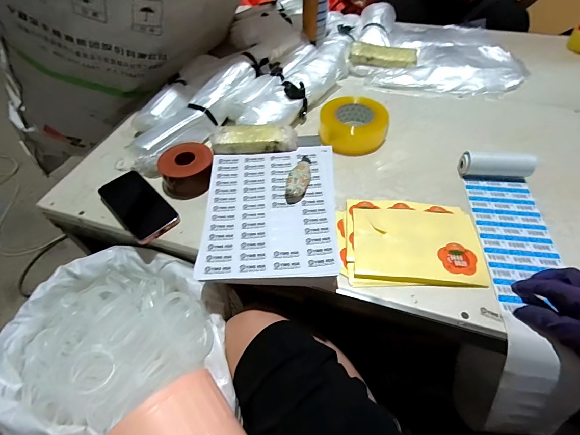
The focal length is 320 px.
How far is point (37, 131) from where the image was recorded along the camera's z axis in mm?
948

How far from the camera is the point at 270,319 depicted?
473 millimetres

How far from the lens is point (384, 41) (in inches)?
33.55

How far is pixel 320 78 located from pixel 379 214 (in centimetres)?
39.6

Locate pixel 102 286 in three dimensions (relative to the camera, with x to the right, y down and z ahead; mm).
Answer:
(-329, 120, 552)

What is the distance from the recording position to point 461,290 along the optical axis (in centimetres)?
43.8

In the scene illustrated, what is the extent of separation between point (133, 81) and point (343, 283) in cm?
74.7

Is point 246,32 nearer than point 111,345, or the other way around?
point 111,345

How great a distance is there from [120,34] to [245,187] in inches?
19.86

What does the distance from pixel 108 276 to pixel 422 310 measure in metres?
0.514

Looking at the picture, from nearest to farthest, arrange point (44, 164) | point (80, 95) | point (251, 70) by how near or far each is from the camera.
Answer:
point (251, 70) → point (80, 95) → point (44, 164)

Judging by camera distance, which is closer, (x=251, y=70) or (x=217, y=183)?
(x=217, y=183)

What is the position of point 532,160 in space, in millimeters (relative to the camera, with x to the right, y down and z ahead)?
(418, -98, 545)

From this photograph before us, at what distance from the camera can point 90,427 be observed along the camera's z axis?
41.3 cm

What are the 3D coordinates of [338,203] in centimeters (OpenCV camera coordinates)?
(8.7, -2.5, 56.2)

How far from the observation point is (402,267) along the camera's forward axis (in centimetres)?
46.1

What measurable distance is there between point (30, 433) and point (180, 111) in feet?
1.893

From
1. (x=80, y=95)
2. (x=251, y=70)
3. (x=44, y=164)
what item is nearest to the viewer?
(x=251, y=70)

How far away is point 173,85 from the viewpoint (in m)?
0.734

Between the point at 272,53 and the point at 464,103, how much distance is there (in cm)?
48.1

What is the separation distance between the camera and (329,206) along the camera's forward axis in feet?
1.660

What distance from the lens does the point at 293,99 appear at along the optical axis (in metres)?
0.685
